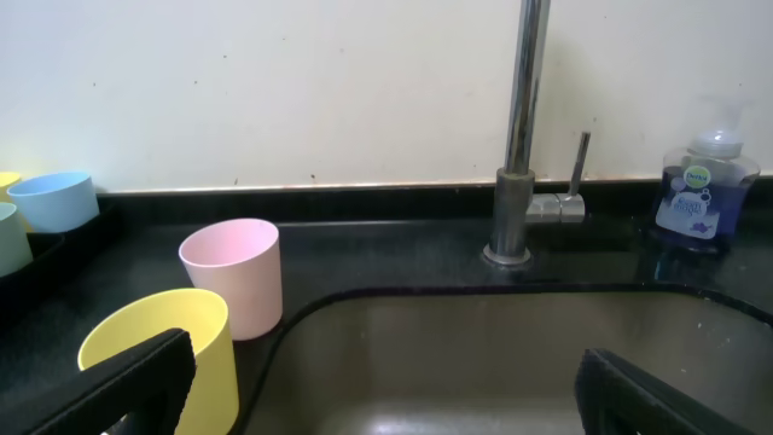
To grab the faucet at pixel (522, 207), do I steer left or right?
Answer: Right
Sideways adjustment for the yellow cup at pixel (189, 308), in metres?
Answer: Left: 0.13 metres
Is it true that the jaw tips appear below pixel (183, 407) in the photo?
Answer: No
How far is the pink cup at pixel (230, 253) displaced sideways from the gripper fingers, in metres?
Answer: Left: 0.14 metres
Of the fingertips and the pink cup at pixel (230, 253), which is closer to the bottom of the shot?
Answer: The fingertips
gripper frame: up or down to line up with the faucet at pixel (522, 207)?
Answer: Down
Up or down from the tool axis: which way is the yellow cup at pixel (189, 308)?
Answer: Down
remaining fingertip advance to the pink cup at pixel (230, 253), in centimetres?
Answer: About 22 centimetres
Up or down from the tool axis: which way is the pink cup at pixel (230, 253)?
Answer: Down
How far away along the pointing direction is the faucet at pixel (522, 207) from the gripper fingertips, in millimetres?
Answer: About 279 millimetres
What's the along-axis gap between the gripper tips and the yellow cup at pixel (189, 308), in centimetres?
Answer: About 13 centimetres
